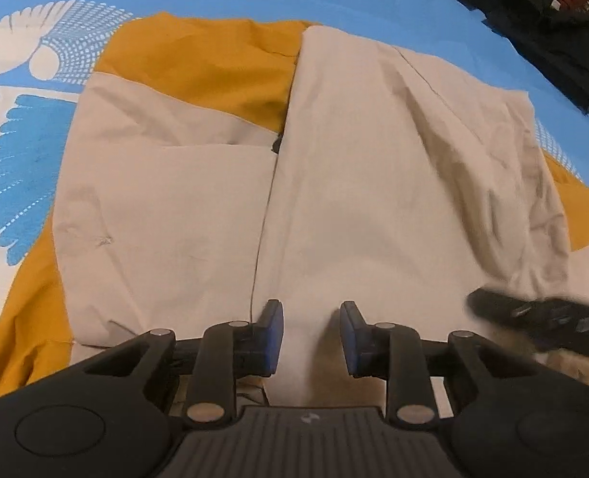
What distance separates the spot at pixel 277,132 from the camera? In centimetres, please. 21.8 cm
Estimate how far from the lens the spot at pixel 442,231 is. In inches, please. 7.9 in
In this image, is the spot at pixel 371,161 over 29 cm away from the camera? no
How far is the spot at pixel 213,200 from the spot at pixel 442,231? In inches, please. 5.2 in
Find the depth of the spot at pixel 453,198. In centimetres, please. 20.9 cm
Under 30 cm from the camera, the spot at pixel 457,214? yes
